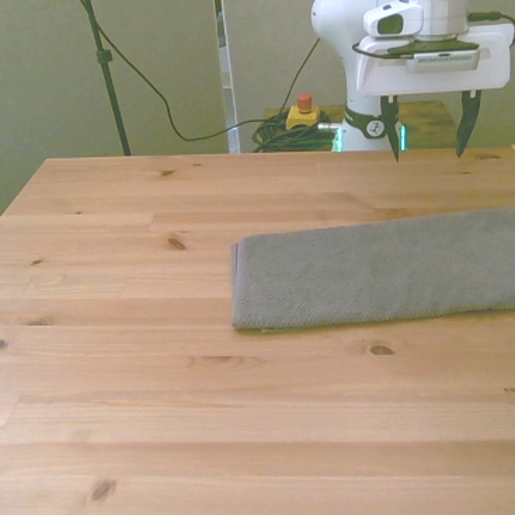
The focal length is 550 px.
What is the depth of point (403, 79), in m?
0.709
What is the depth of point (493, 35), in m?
0.683
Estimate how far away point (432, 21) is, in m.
0.653
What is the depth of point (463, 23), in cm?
66.0
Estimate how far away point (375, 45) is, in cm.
68.2
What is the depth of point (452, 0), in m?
0.640
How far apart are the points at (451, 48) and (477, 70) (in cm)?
4.7
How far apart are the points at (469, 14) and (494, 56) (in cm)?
6.8
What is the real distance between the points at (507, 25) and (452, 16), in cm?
9.1
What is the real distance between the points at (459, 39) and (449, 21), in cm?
4.2
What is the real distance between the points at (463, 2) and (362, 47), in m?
0.128
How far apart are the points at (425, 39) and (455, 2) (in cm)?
5.6
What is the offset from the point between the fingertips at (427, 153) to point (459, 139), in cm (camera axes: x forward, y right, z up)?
-1.9, 3.9, 1.8
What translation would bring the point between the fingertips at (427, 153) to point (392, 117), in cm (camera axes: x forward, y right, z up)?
-3.6, -5.6, 4.6
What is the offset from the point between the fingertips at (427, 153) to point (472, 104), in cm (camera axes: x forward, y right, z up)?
-4.5, 4.8, 6.2
